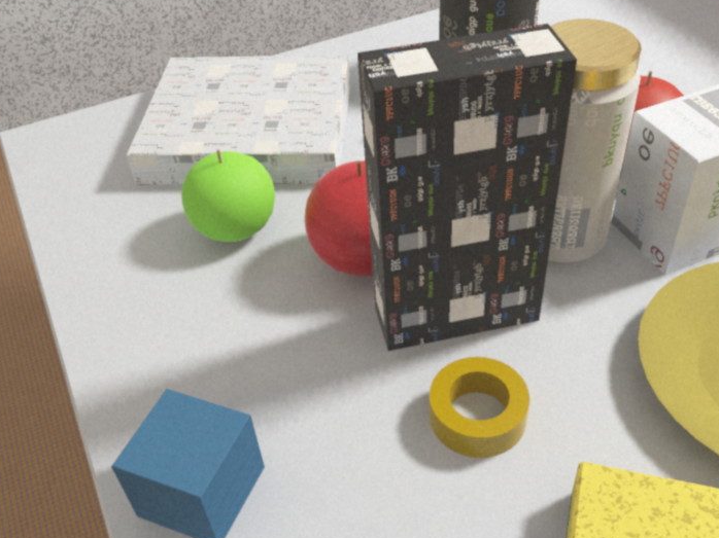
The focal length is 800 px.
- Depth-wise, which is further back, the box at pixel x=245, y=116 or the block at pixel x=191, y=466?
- The box is the more distant one.
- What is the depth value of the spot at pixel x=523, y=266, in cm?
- About 44.4 cm.
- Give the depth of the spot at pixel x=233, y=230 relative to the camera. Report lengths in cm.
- About 52.1 cm.
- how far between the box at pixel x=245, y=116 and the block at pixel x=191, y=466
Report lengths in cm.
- I get 31.8 cm.
